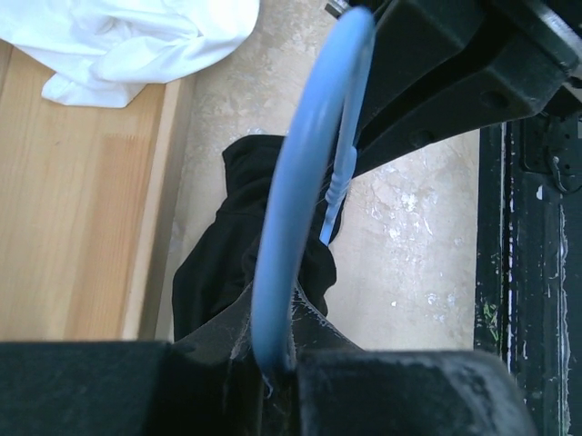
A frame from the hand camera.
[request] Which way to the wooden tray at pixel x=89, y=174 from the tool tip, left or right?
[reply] Left.
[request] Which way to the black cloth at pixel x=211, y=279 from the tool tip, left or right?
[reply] Left.
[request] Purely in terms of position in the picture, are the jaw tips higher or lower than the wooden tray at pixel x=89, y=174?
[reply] Lower.
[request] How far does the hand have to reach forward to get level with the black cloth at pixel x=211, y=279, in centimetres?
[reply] About 10.7 cm.
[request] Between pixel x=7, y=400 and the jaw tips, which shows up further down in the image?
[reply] Pixel x=7, y=400.
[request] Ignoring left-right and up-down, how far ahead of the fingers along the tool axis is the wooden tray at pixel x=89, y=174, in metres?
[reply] About 0.231 m.
